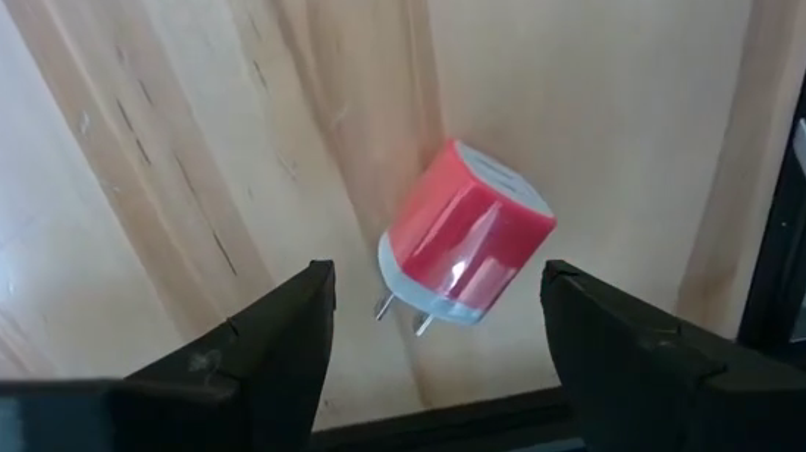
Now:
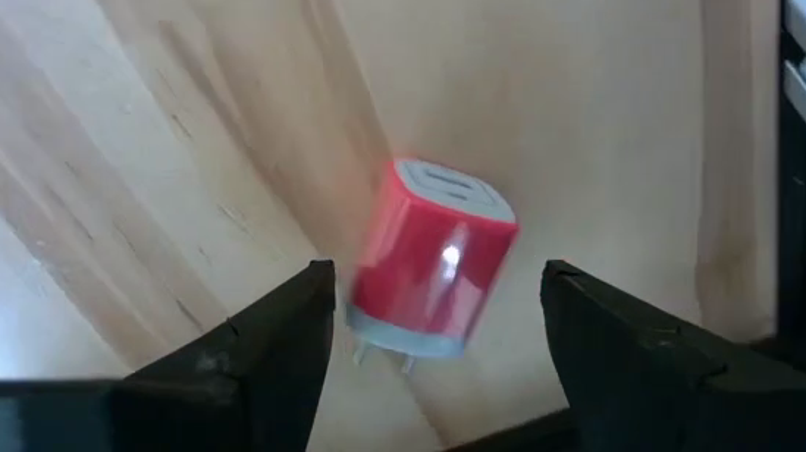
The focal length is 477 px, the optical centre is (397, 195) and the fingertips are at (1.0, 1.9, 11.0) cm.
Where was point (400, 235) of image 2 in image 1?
[453, 209]
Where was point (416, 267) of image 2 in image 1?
[460, 239]
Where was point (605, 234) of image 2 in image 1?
[611, 241]
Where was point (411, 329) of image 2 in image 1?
[439, 293]
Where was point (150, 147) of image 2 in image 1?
[225, 86]
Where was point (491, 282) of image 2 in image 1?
[522, 265]
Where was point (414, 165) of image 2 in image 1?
[466, 149]
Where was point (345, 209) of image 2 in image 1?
[390, 174]
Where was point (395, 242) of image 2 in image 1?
[446, 215]
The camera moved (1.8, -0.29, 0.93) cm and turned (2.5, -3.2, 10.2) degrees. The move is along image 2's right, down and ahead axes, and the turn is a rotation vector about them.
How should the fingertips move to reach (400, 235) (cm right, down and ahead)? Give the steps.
Match in image 1: (453, 209)
Lens distortion: small
With the camera's turn undone = (453, 209) rotated by (-2.5, 3.2, -10.2) degrees = (484, 217)
Parallax in x = 484 - 400 = 84 px
Pixels from centre = 484 - 397 = 87 px
Depth = (focal length * move right - pixels from centre * move ahead) / parallax = (477 * 1.8 - 87 * 0.93) / 84 = (858.6 - 80.91) / 84 = 777.69 / 84 = 9.3 cm
Right of the camera = (x - centre x) * depth / focal length = (400 - 397) * 9.3 / 477 = 0.1 cm
Down from the camera = (y - centre y) * depth / focal length = (235 - 195) * 9.3 / 477 = 0.8 cm
Offset = (right, down, depth) - fingertips = (0.1, 0.8, 9.3) - (1.0, 1.9, 11.0) = (-0.9, -1.1, -1.7) cm
Would the fingertips close on that exact spot? maybe
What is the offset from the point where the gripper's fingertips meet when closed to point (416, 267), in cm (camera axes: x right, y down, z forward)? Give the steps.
Match in image 1: (460, 239)
Lens distortion: small
With the camera's turn undone = (460, 239) rotated by (-2.5, 3.2, -10.2) degrees = (496, 246)
Parallax in x = 496 - 416 = 80 px
Pixels from centre = 496 - 397 = 99 px
Depth = (focal length * move right - pixels from centre * move ahead) / parallax = (477 * 1.8 - 99 * 0.93) / 80 = (858.6 - 92.07) / 80 = 766.53 / 80 = 9.6 cm
Right of the camera = (x - centre x) * depth / focal length = (416 - 397) * 9.6 / 477 = 0.4 cm
Down from the camera = (y - centre y) * depth / focal length = (267 - 195) * 9.6 / 477 = 1.4 cm
Offset = (right, down, depth) - fingertips = (0.4, 1.4, 9.6) - (1.0, 1.9, 11.0) = (-0.6, -0.5, -1.4) cm
Would the fingertips close on that exact spot? yes
